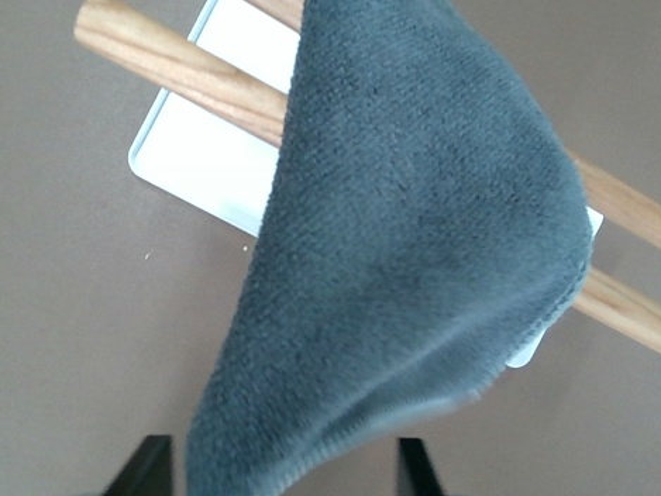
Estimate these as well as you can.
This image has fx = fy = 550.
* **side offset from the fingertips to the towel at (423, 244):** 4 centimetres to the right
* **EE vertical move in image to aim at the towel:** Up
* **the towel z distance from camera:** 13 centimetres
